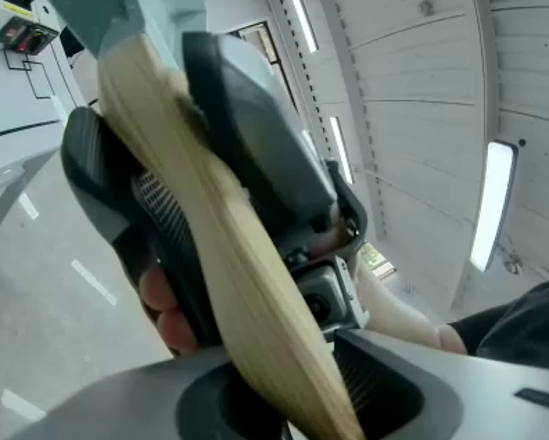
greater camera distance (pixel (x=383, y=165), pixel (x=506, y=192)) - pixel (x=383, y=165)
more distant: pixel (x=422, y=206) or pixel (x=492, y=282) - pixel (x=422, y=206)
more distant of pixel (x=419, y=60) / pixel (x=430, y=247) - pixel (x=430, y=247)
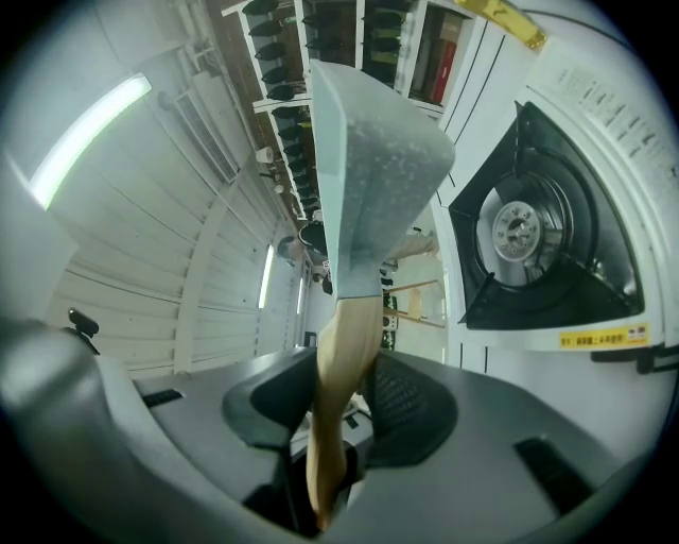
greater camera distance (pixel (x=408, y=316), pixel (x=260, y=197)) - pixel (x=260, y=197)
